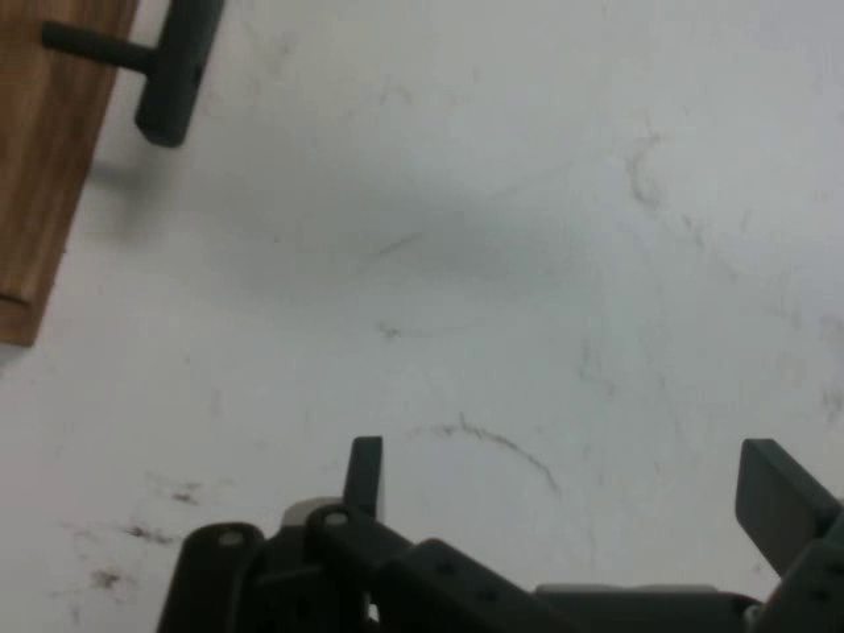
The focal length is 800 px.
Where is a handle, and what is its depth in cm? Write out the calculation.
Pixel: (173, 73)
Edges: (41, 29), (202, 76)
Apparent size = sqrt((202 - 41)^2 + (76 - 29)^2) = 168 px
Actual size: about 5.6 cm
Distance = focal length * actual size / apparent size = 800 * 5.6 / 168 = 26.7 cm
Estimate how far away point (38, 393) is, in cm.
33.2
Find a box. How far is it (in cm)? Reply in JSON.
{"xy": [46, 157], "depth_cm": 30.4}
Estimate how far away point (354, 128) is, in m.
0.350
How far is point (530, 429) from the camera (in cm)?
33.7
